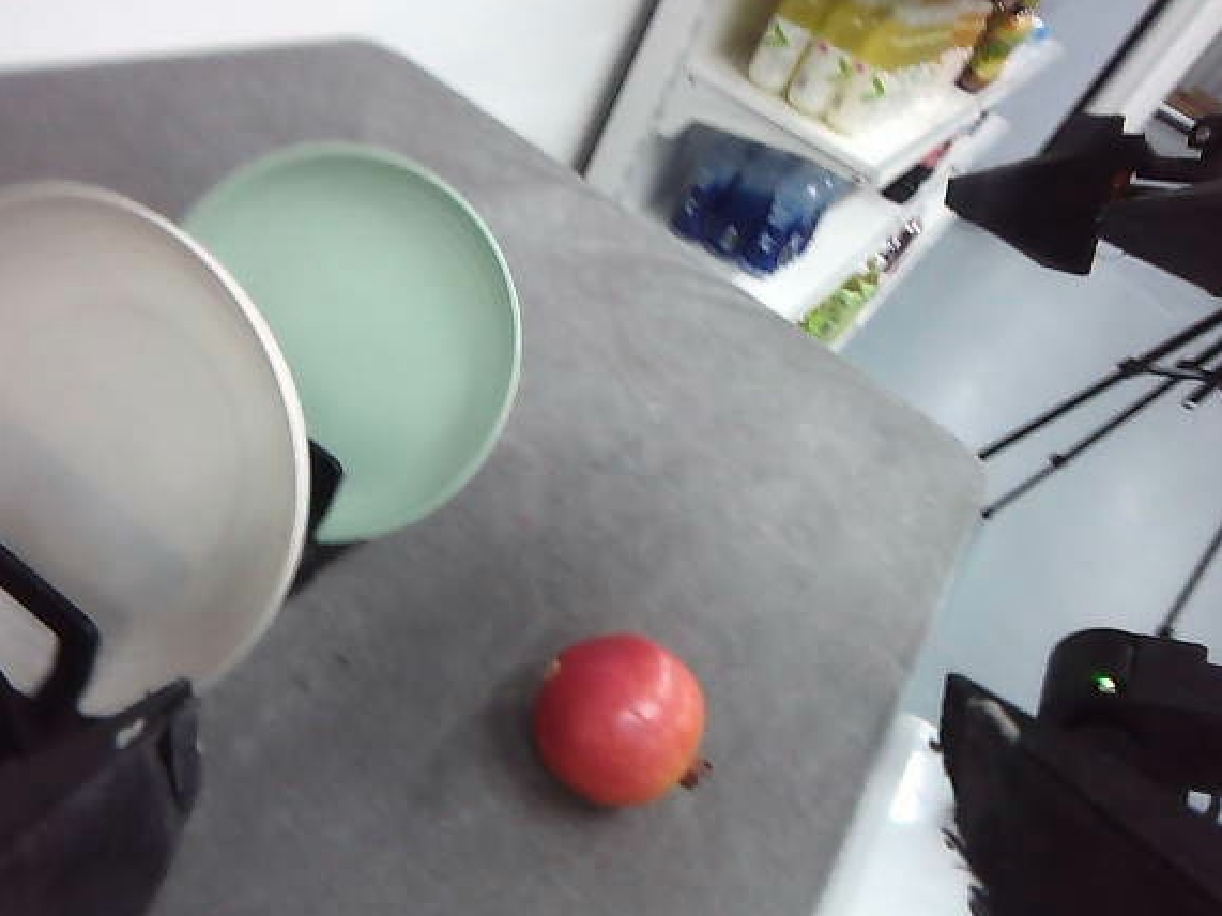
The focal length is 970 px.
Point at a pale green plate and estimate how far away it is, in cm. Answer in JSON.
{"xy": [369, 266], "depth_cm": 52.0}
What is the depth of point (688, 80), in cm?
154.9
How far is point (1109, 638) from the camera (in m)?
0.532
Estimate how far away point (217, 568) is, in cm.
39.0
